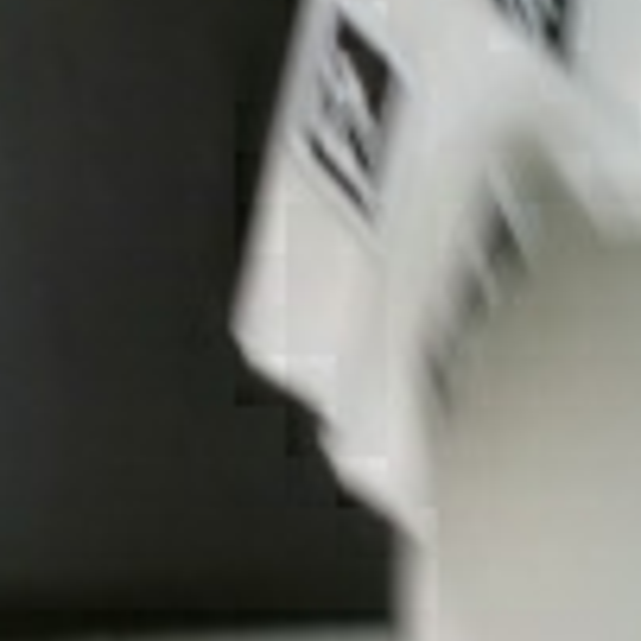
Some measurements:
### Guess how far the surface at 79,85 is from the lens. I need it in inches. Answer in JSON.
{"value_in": 9.4}

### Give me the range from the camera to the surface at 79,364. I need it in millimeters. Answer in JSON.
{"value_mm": 251}

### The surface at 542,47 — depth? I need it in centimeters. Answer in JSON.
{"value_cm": 22.9}

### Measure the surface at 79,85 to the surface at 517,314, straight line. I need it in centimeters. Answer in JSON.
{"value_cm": 14.5}

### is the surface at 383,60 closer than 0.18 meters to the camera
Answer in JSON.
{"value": false}

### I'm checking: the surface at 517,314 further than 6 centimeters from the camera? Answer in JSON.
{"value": true}

